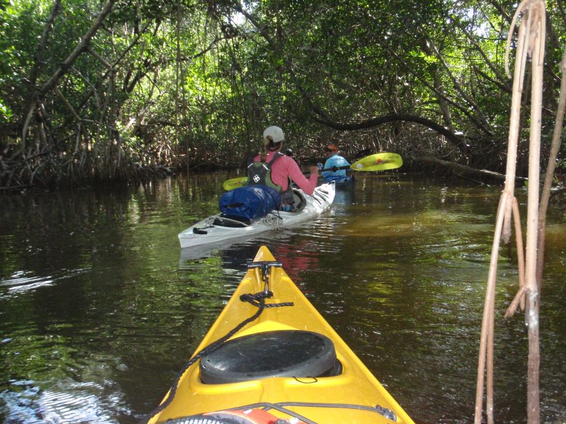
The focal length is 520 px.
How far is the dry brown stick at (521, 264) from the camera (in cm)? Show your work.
Opposite edges: (516, 198), (509, 317)
True span ≈ 19.7 cm
Span in pixels = √((516 − 509)² + (317 − 198)²) = 119 px
Distance = focal length × true span ÷ span in pixels = 520 × 19.7 ÷ 119 = 86.1 cm
